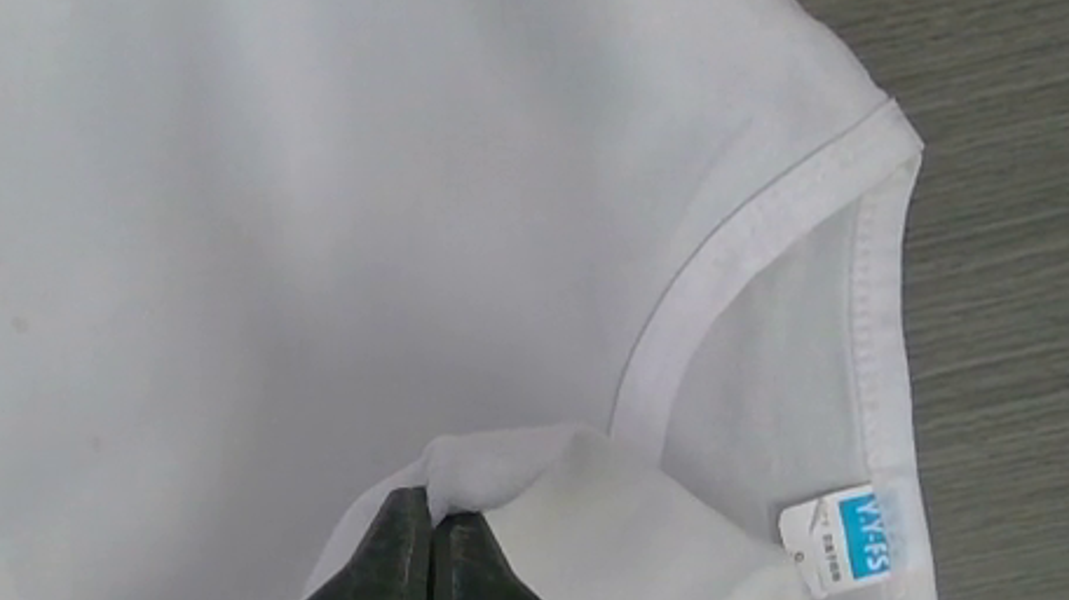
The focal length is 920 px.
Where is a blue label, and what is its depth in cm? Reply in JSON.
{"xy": [859, 512], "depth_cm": 23.1}
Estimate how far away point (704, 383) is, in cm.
22.7
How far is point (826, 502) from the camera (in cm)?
23.1
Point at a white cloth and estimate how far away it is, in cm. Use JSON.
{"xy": [151, 191], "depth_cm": 22.1}
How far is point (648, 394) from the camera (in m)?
0.23
